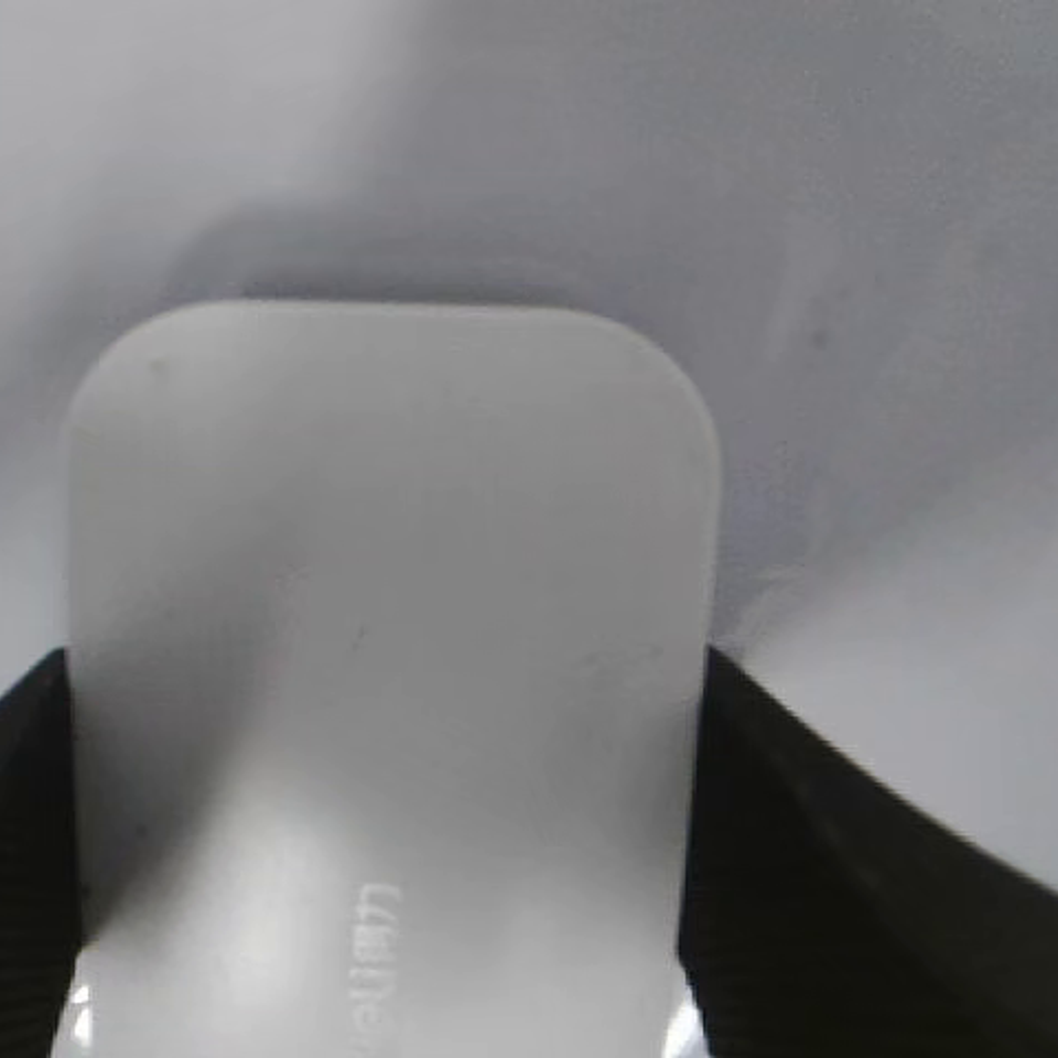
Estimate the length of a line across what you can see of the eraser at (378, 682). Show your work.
True size ≈ 6.1 cm
Opposite edges: (71, 677), (699, 688)
Size in pixels = √((699 − 71)² + (688 − 677)²) = 628 px
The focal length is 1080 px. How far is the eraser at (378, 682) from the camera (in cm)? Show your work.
Depth = focal length × true size / size in pixels = 1080 × 6.1 / 628 = 10.5 cm
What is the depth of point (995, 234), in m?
0.12
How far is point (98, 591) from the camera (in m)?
0.10
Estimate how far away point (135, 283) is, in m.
0.12
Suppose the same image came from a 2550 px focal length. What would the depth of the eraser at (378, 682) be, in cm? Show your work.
Depth = focal length × true size / size in pixels = 2550 × 6.1 / 628 = 24.8 cm
